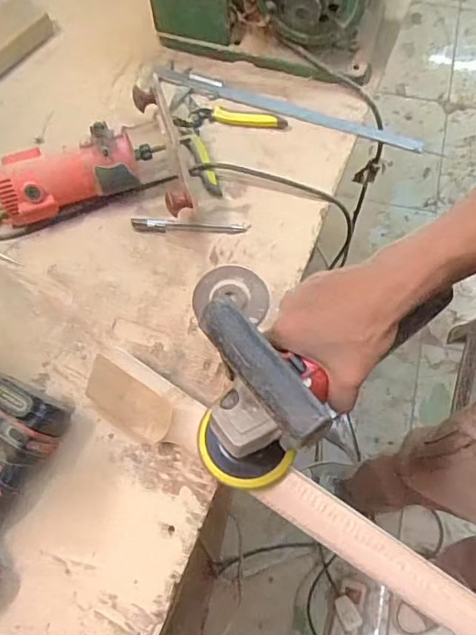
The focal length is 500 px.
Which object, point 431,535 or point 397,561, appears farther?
point 431,535

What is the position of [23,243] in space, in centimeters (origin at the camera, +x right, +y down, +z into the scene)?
(-27.0, -9.2, 63.5)

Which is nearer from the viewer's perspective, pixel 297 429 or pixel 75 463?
pixel 297 429

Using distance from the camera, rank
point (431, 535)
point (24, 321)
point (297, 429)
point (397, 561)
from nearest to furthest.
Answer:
point (297, 429) < point (397, 561) < point (24, 321) < point (431, 535)

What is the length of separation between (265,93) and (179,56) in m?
0.139

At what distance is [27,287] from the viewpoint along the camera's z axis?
24.07 inches

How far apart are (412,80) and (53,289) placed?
4.683ft

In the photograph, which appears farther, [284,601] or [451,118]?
[451,118]

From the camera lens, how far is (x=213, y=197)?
2.129 feet

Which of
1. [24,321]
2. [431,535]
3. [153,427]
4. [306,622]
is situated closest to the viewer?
[153,427]

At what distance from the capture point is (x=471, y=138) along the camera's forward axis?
1.502 meters

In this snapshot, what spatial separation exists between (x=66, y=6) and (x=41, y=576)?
0.749 metres

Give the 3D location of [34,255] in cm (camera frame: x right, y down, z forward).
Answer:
(-25.4, -7.7, 62.8)

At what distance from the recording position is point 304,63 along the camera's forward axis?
2.276ft

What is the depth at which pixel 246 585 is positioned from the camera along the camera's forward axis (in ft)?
3.626

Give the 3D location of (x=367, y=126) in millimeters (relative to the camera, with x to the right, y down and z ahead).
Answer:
(173, -255, 682)

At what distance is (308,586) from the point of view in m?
1.070

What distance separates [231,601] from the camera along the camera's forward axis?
109.0cm

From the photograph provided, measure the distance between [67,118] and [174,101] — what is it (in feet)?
0.507

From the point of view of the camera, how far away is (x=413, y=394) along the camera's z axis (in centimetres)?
125.6

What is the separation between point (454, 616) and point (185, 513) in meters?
0.268

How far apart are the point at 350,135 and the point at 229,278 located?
26.3 cm

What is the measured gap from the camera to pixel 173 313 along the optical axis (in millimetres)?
596
